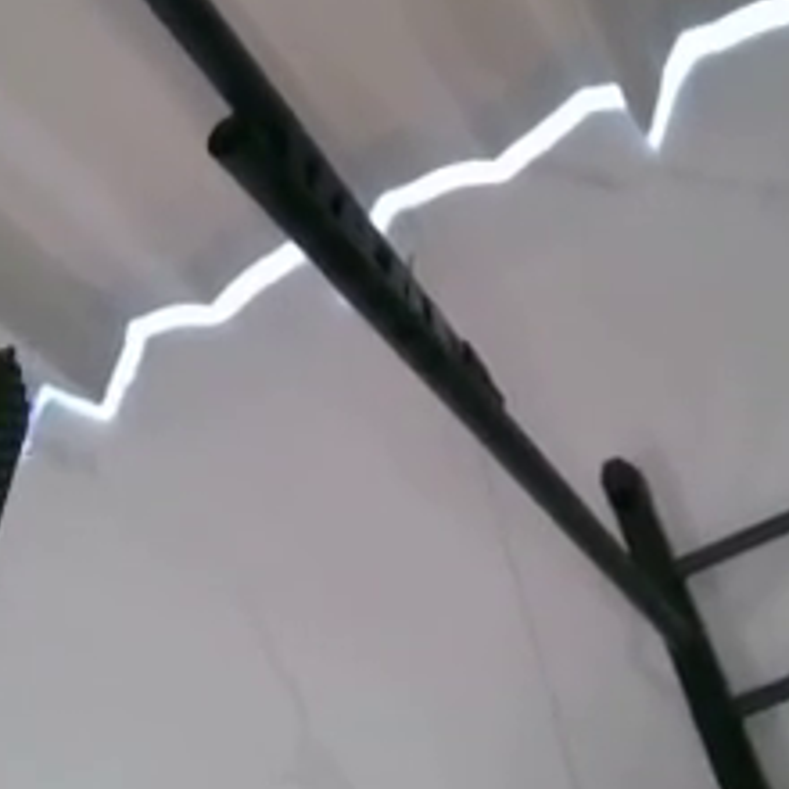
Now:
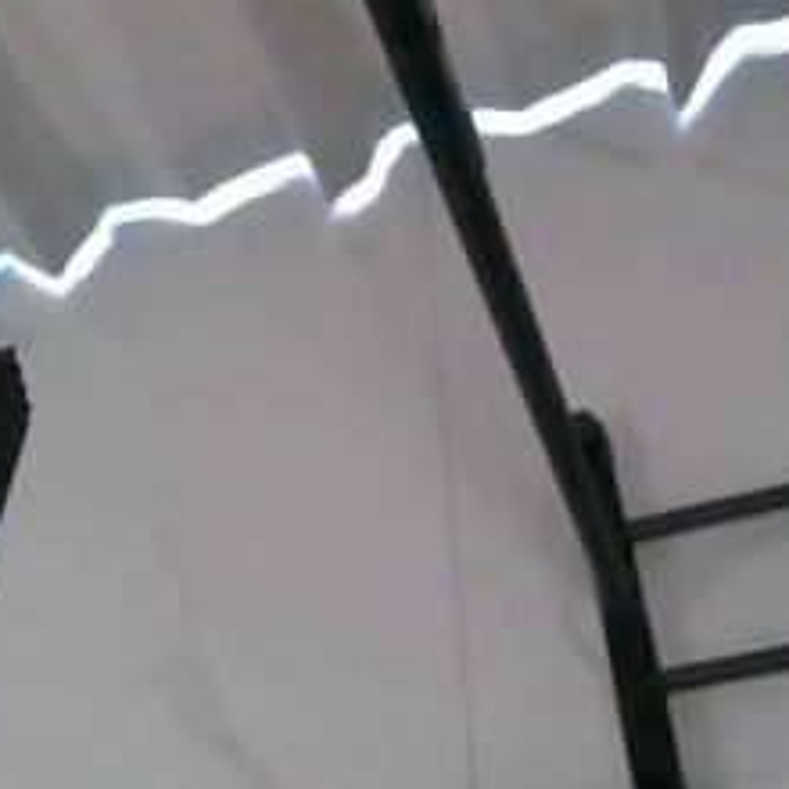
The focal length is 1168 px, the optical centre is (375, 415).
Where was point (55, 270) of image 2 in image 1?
[97, 396]
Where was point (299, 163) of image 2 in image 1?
[292, 247]
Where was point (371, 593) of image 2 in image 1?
[459, 662]
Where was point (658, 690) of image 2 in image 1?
[733, 715]
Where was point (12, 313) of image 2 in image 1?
[70, 439]
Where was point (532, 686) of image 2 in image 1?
[622, 728]
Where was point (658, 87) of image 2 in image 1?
[619, 109]
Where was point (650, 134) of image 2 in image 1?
[624, 158]
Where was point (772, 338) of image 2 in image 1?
[774, 350]
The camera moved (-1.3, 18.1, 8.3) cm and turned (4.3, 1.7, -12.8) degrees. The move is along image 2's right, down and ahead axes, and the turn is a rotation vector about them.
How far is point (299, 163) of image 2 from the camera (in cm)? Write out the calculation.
Match in image 1: (292, 247)
Lens distortion: small
With the camera's turn undone = (292, 247) rotated by (-4.3, -1.7, 12.8) degrees = (288, 317)
Shift in y = 317 - 163 = 154 px
Pixels from centre = 317 - 415 = -98 px
Depth = (focal length × move down - pixels from centre × move ahead) / shift = (1168 × 18.1 - (-98) × 8.3) / 154 = (21140.8 - (-813.4)) / 154 = 21954.2 / 154 = 142.6 cm
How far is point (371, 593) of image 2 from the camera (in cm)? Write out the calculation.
Match in image 1: (459, 662)
Lens distortion: small
With the camera's turn undone = (459, 662) rotated by (-4.3, -1.7, 12.8) degrees = (358, 763)
Shift in y = 763 - 593 = 170 px
Pixels from centre = 763 - 415 = 348 px
Depth = (focal length × move down - pixels from centre × move ahead) / shift = (1168 × 18.1 - 348 × 8.3) / 170 = (21140.8 - 2888.4) / 170 = 18252.4 / 170 = 107.4 cm
